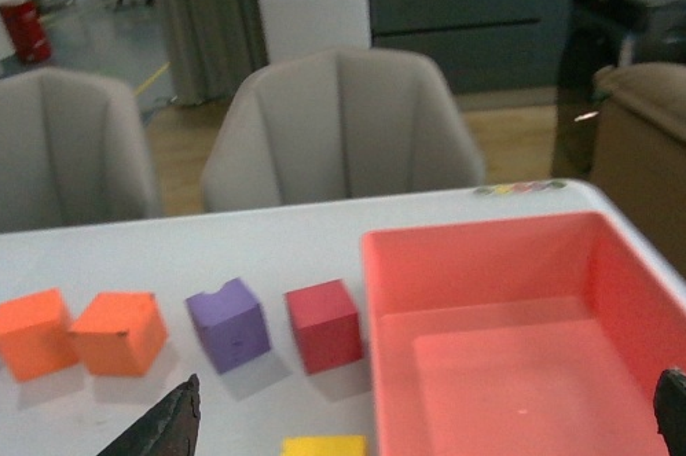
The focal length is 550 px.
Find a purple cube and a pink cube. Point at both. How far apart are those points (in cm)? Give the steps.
Purple cube: pixel (228, 317), depth ≈ 51.6 cm
Pink cube: pixel (323, 315), depth ≈ 50.2 cm
Difference across the image ≈ 9.0 cm
Depth difference = 51.6 − 50.2 = 1.4 cm
Distance = √(difference across the image² + depth difference²) = √(9.0² + 1.4²) = 9.1 cm
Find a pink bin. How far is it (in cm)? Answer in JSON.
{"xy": [525, 334], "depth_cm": 53.5}
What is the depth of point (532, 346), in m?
0.522
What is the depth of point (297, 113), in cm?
95.2
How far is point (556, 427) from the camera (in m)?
0.446
